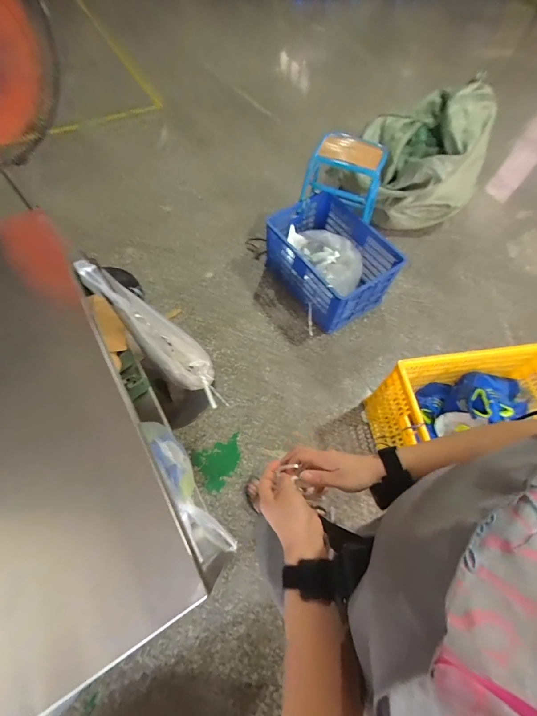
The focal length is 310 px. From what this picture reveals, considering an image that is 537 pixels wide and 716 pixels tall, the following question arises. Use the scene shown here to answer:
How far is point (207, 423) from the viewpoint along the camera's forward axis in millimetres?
1343

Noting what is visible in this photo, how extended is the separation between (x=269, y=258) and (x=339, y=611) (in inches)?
62.05

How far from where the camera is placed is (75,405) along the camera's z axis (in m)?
1.505

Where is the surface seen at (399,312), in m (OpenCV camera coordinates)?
(0.711, -0.245, 1.655)

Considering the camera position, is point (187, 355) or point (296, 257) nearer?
point (187, 355)

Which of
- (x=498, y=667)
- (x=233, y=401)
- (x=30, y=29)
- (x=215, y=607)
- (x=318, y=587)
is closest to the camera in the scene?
(x=498, y=667)

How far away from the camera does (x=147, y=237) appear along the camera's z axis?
73.42 inches

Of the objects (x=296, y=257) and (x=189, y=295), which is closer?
(x=296, y=257)

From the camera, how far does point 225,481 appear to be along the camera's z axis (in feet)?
4.086

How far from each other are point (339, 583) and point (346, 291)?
1.374 meters

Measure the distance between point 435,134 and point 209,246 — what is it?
4.553 ft

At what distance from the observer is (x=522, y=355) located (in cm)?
116.6

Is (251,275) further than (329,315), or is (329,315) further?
(251,275)

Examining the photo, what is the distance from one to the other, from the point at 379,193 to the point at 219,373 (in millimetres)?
1336

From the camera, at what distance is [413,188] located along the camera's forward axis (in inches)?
63.09

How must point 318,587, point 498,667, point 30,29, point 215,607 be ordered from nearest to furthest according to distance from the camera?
point 498,667
point 318,587
point 30,29
point 215,607

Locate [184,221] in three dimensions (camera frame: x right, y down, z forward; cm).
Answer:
(-52.7, -85.7, 191.7)

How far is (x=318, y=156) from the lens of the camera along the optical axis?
1.530 meters

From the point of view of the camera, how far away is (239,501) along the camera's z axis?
1221mm

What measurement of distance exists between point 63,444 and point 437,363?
177.1 centimetres

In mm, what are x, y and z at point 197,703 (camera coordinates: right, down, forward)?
(-228, 1103, 975)

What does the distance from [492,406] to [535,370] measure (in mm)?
347

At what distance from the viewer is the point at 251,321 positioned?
1594mm
